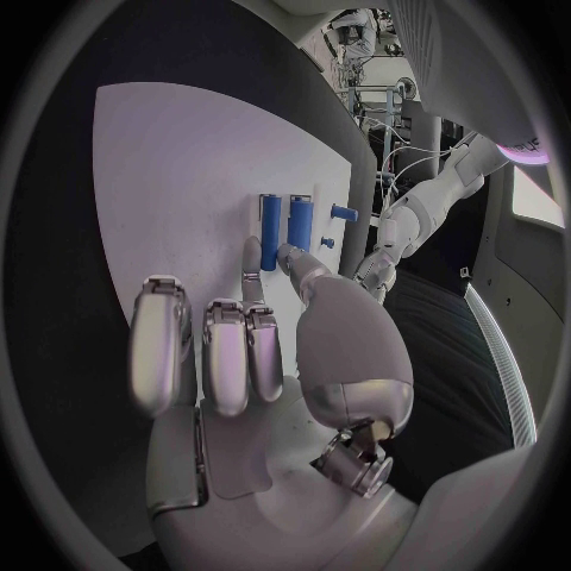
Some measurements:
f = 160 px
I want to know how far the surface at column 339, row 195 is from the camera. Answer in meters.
0.277

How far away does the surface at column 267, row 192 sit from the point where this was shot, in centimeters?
14.6

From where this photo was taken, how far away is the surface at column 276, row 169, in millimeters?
147

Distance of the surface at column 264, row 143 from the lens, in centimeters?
12.7

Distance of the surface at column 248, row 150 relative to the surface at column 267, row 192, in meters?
0.038

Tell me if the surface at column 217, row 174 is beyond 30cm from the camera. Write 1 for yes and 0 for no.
0

